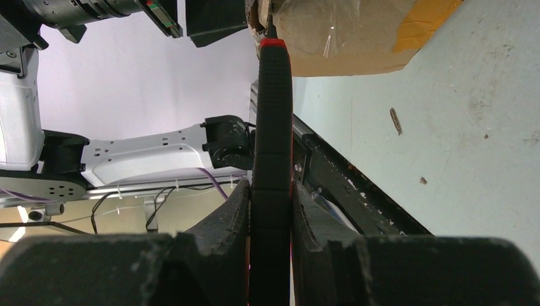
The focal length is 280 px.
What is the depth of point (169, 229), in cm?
87.0
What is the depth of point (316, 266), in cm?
5.7
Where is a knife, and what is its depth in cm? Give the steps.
Position in the image: (272, 128)
Edges: (254, 163), (291, 164)
Apparent size = sqrt((291 - 254)^2 + (164 - 163)^2) = 37 px
Real size: about 1.6 cm
Distance from the camera = focal length * real size / apparent size = 280 * 1.6 / 37 = 12.1 cm
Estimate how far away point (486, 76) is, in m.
0.18
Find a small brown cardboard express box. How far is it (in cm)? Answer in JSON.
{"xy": [337, 38], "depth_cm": 18.7}
